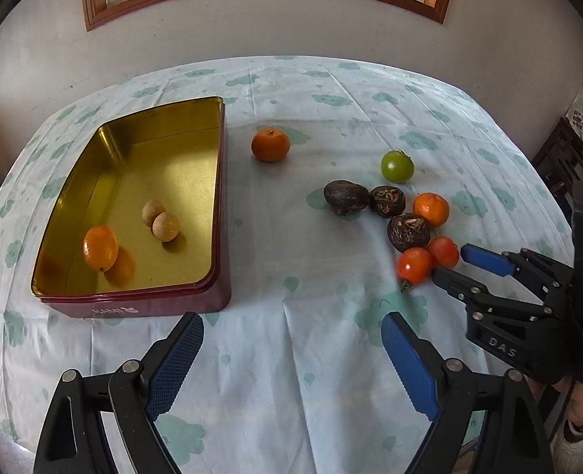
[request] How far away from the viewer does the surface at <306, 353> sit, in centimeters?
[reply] 15.6 centimeters
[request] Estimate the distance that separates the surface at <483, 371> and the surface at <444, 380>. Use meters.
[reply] 0.166 meters
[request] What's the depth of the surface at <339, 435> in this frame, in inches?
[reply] 4.9 inches
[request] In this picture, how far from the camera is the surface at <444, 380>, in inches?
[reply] 2.3 inches
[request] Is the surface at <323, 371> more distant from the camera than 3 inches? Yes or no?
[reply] yes
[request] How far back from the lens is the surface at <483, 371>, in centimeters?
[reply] 14.5 centimeters
